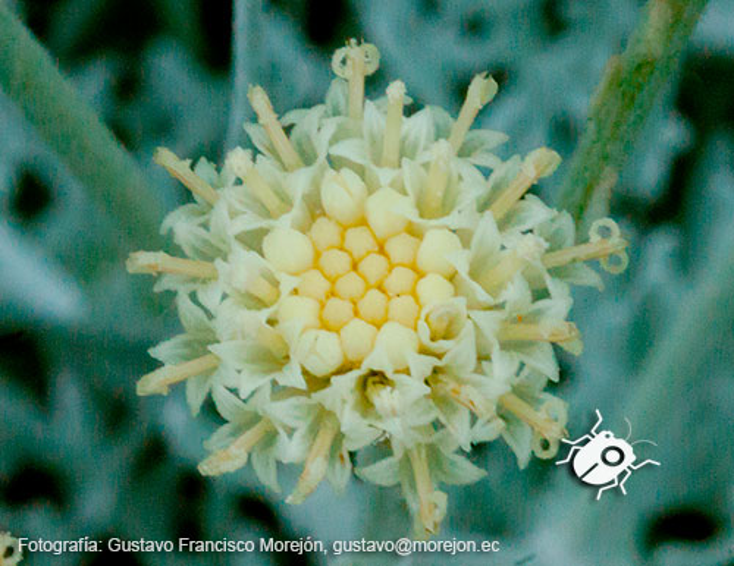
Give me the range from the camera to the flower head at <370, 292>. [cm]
Around 4.8 cm.
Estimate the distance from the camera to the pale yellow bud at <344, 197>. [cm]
Around 4.8 cm.
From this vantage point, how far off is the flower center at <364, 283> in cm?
Around 4.8 cm.
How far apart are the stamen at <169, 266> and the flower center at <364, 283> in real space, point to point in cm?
Around 0.5 cm.
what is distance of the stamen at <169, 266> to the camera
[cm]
Around 4.9 cm.
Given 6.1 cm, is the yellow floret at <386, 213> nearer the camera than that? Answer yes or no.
Yes.
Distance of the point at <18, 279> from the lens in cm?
Around 5.7 cm.
